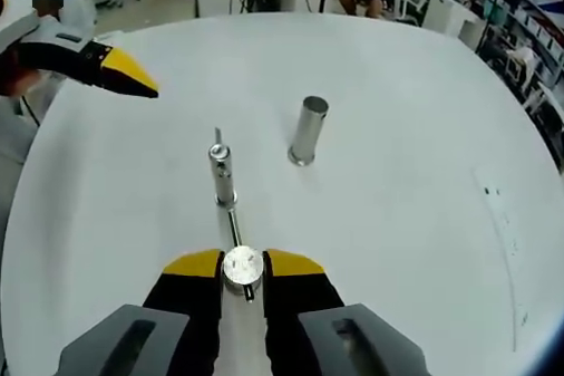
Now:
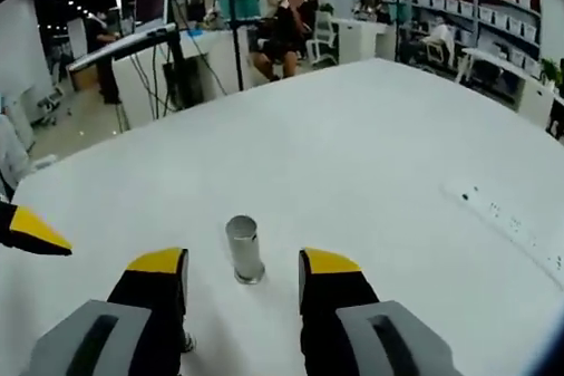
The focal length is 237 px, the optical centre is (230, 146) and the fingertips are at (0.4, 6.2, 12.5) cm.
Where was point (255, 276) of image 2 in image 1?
[305, 159]
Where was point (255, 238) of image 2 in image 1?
[323, 118]
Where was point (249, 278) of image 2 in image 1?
[299, 158]
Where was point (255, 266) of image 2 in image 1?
[310, 150]
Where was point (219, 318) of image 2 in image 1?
[262, 187]
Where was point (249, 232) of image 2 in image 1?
[321, 109]
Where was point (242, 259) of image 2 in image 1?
[303, 137]
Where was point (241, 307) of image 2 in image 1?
[285, 183]
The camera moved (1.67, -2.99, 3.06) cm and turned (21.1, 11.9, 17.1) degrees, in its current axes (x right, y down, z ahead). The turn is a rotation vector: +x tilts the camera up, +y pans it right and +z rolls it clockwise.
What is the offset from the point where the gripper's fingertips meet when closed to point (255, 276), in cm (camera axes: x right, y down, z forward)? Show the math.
Same point in image 1: (305, 159)
Lens distortion: too large to triangulate
Depth ≈ 16.2 cm
Right of the camera ≈ 1.9 cm
Down from the camera ≈ 10.0 cm
From the fingertips = (right, down, depth) − fingertips = (1.9, 10.0, 16.2) − (0.4, 6.2, 12.5) = (1.5, 3.8, 3.7) cm
Is that point where the fingertips would close? no
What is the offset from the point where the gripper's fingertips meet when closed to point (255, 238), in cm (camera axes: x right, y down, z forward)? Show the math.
Same point in image 1: (323, 118)
Lens distortion: too large to triangulate
Depth ≈ 13.9 cm
Right of the camera ≈ 1.5 cm
Down from the camera ≈ 5.7 cm
From the fingertips = (right, down, depth) − fingertips = (1.5, 5.7, 13.9) − (0.4, 6.2, 12.5) = (1.1, -0.5, 1.4) cm
Is that point where the fingertips would close? maybe
